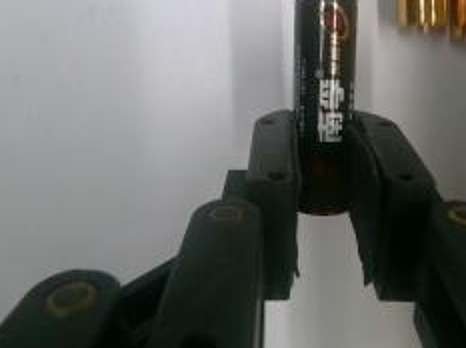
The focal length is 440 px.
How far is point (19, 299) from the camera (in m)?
0.142
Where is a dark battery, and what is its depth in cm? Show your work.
Pixel: (325, 11)
Edges: (294, 102), (352, 104)
Span in the image = sqrt((352 - 294)**2 + (104 - 102)**2) = 58 px
Physical span ~ 1.2 cm
Distance = focal length * physical span / span in the image = 440 * 1.2 / 58 = 9.1 cm
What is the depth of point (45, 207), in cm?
13.7
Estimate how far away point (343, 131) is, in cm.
9.1
